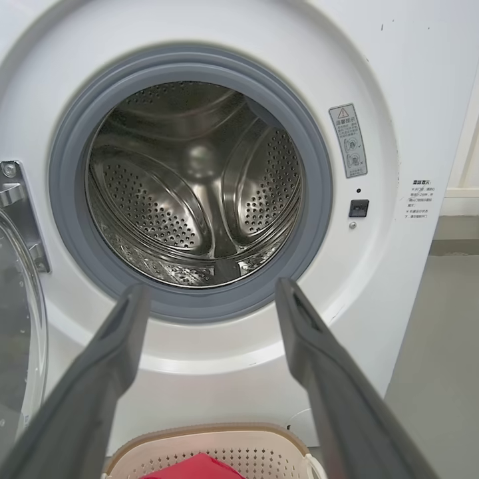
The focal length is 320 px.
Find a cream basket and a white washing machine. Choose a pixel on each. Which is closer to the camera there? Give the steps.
Cream basket: pixel (209, 446), depth ≈ 45.7 cm
White washing machine: pixel (428, 100), depth ≈ 31.7 cm
Compare the depths: 31.7 < 45.7
Closer to the camera: white washing machine
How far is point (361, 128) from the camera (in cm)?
34.2
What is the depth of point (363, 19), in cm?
28.6
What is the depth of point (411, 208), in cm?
36.4
